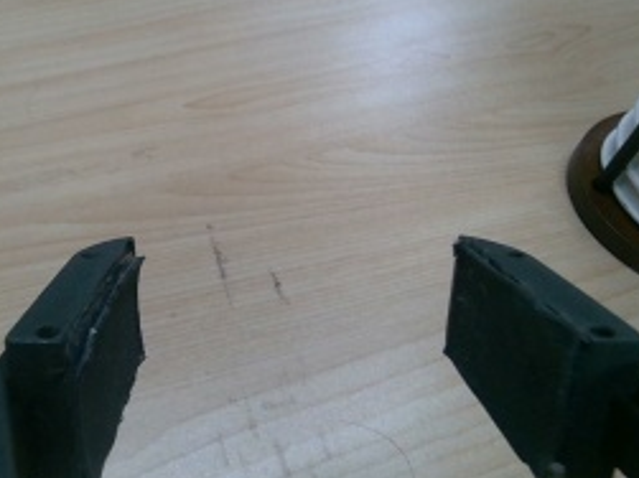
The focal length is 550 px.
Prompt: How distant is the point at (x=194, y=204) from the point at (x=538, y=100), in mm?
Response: Straight line: 197mm.

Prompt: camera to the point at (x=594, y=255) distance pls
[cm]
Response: 26.2cm from the camera.

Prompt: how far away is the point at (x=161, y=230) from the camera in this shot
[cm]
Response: 24.0cm.

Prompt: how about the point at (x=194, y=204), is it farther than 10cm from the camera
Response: yes

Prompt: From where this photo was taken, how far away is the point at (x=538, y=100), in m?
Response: That's 0.320m.

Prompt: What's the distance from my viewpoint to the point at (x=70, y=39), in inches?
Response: It's roughly 12.1in from the lens.

